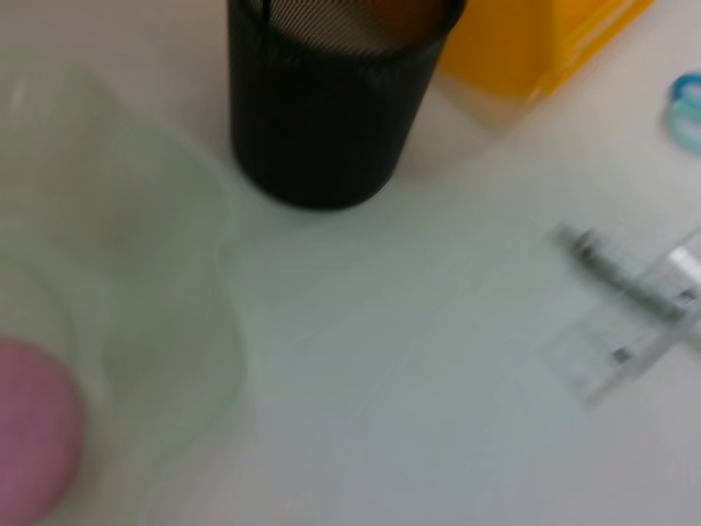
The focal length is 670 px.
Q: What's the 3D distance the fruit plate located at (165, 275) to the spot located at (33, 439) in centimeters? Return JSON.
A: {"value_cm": 7.9}
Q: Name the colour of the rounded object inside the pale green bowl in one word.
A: Pink
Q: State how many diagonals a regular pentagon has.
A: A regular pentagon has five diagonals.
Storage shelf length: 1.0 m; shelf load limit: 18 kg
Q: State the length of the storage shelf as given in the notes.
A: 1.0 m
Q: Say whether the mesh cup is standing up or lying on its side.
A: Standing upright
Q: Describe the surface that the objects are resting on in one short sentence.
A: The objects are on a plain, whitish flat surface.
